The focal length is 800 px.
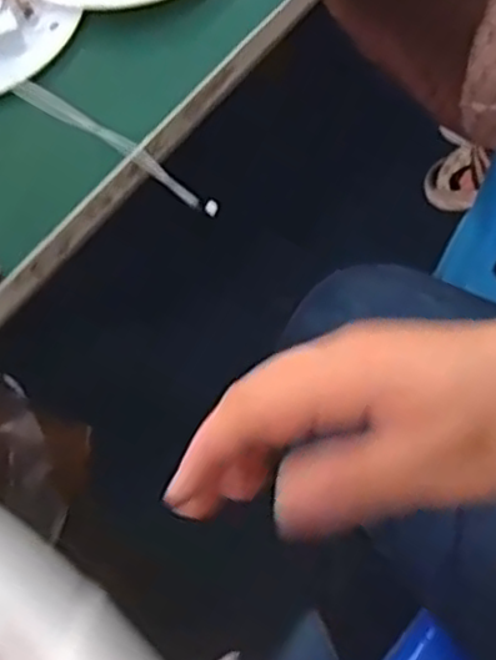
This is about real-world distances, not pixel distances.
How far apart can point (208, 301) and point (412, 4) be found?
53.9 cm

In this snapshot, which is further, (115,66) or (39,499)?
(39,499)

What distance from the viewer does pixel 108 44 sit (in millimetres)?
460

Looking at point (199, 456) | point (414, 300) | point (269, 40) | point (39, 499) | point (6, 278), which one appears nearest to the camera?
point (199, 456)

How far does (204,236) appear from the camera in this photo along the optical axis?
1.134 metres

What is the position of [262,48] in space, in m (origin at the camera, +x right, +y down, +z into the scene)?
(0.009, -0.161, 0.452)

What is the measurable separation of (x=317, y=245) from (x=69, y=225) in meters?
0.782

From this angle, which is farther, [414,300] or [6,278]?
[414,300]

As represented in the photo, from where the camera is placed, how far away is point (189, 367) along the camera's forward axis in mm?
1111

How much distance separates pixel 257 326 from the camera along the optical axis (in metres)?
1.159

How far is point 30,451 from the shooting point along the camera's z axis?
77.4 centimetres

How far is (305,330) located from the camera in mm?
577

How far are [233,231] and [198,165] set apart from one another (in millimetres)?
104

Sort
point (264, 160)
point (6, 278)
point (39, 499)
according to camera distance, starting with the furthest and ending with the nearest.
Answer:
point (264, 160) → point (39, 499) → point (6, 278)

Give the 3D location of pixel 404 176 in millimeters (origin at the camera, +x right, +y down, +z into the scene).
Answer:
(227, -224, 1133)

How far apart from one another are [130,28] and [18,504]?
1.506 ft

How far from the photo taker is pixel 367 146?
1120 millimetres

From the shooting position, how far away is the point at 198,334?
44.41 inches

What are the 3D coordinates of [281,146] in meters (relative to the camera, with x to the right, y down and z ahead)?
(0.050, -0.261, 1.124)

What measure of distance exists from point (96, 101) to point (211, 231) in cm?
67.4

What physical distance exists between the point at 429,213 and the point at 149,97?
2.468 feet

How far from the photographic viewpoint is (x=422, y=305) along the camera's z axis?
0.543m
